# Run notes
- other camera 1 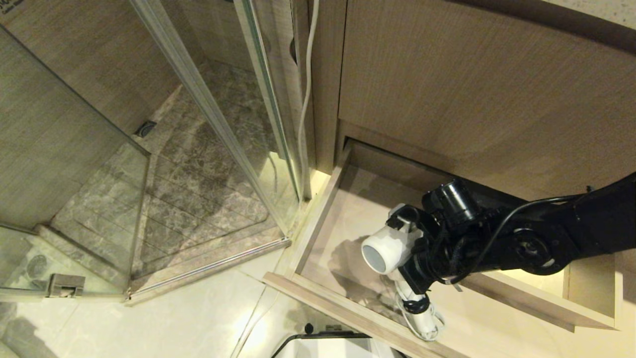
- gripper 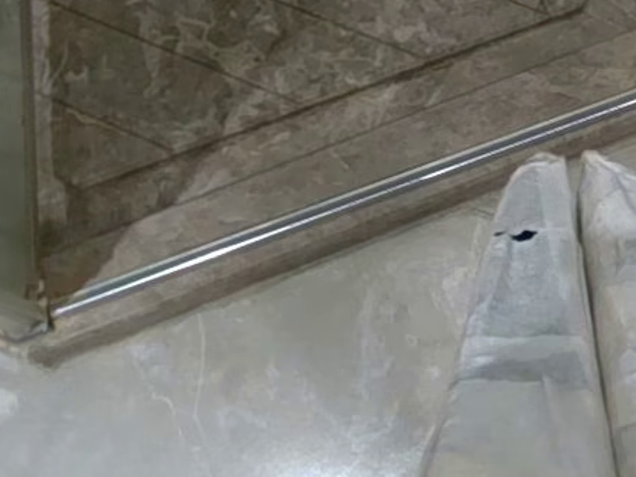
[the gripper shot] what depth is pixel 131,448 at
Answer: Approximately 0.732 m
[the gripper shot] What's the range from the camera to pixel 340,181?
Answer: Approximately 0.739 m
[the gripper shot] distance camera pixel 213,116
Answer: Approximately 0.777 m
